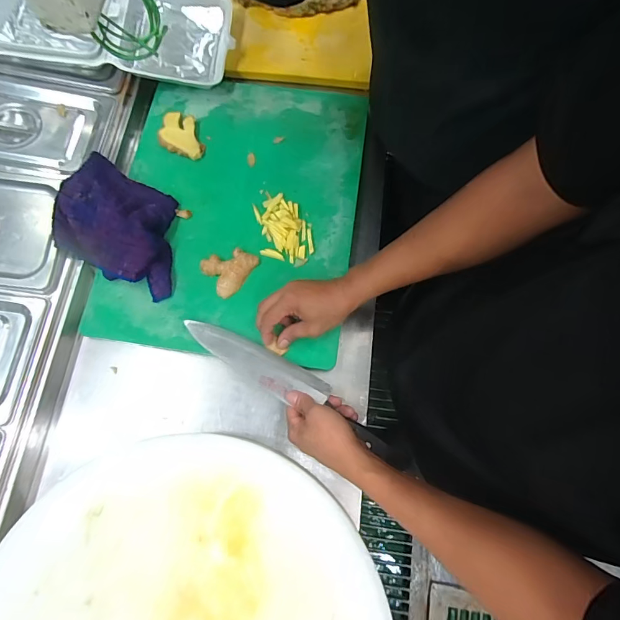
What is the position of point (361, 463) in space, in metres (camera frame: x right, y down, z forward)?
(0.052, 0.155, 0.390)

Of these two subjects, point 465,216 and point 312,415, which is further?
point 312,415

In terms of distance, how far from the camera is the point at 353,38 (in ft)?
2.118

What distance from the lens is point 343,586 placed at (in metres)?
0.399

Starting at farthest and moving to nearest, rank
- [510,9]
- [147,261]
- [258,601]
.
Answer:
[147,261]
[258,601]
[510,9]

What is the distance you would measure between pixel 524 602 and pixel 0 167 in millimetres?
750

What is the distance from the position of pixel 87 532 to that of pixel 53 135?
0.529 metres

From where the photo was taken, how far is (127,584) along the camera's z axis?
39.7 cm

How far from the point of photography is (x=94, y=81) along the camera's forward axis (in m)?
0.583

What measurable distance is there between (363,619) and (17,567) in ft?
1.191

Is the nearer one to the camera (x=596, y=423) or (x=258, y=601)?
(x=596, y=423)

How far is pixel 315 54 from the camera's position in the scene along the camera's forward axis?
0.631 m

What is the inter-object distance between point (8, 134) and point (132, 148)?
0.161m

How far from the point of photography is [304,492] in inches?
16.69

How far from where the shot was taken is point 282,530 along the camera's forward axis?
41.3 centimetres

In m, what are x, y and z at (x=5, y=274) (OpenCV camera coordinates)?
(-0.386, -0.045, 0.490)

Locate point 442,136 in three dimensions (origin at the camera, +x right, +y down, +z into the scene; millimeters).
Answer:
(144, -188, 421)

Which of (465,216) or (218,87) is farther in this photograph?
(218,87)

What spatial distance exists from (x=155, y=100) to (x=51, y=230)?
0.877 ft

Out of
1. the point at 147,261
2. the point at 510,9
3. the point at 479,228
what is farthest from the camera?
the point at 147,261

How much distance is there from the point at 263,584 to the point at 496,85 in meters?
0.523

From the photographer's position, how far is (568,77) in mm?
287

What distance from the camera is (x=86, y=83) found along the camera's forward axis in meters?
0.582
